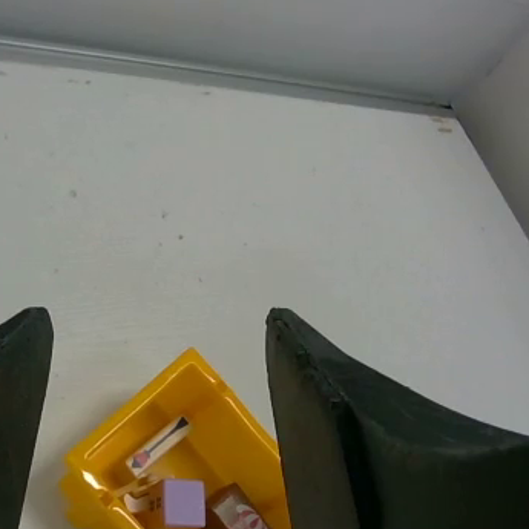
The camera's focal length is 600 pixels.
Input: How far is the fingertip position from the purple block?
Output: Roughly 28.2 centimetres
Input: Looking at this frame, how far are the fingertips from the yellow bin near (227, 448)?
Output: Roughly 30.1 centimetres
